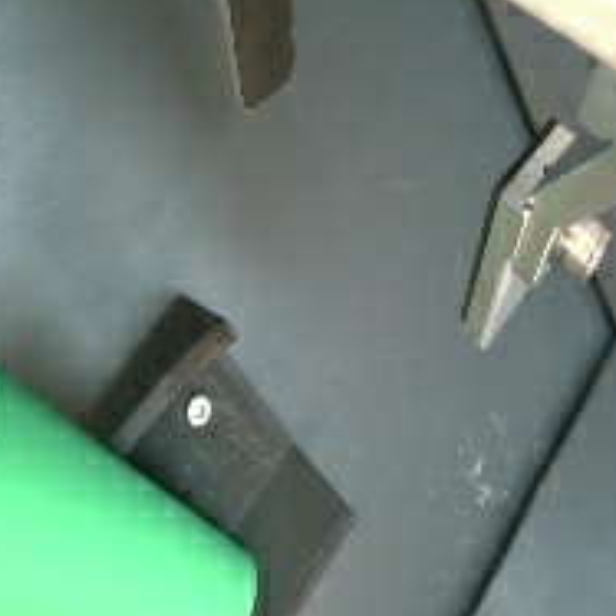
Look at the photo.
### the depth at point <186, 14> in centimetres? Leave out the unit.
22.5

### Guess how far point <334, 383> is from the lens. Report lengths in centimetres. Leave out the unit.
26.9

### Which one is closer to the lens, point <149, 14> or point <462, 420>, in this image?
point <149, 14>

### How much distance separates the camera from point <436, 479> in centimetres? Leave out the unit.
30.2

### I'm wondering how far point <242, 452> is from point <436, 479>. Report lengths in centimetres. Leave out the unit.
12.4

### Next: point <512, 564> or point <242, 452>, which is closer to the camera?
point <242, 452>

